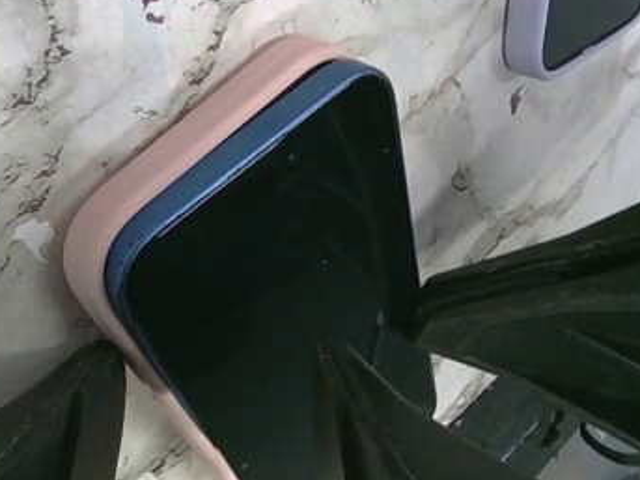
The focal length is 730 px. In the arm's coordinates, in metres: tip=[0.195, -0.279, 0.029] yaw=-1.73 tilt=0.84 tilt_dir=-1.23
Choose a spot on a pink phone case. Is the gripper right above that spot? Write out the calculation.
Pink phone case: at (286, 60)
Spot straight below the gripper: (211, 357)
Offset right in the picture ≈ 0.026 m
Offset up in the picture ≈ 0.055 m
Picture right, in the arm's axes = (cos(yaw), sin(yaw)) = (cos(-1.73), sin(-1.73)) = (-0.159, -0.987)
Picture up, in the arm's axes = (-sin(yaw), cos(yaw)) = (0.987, -0.159)
Move = offset right × picture right + offset up × picture up = 0.026 × (-0.159, -0.987) + 0.055 × (0.987, -0.159) = (0.050, -0.034) m
Goal = tip + move = (0.195, -0.279) + (0.050, -0.034) = (0.245, -0.313) m
Distance to move = √(0.050² + (-0.034)²) = 0.060 m
Lined up (within 0.02 m)? 0.060 ≥ 0.02, so no
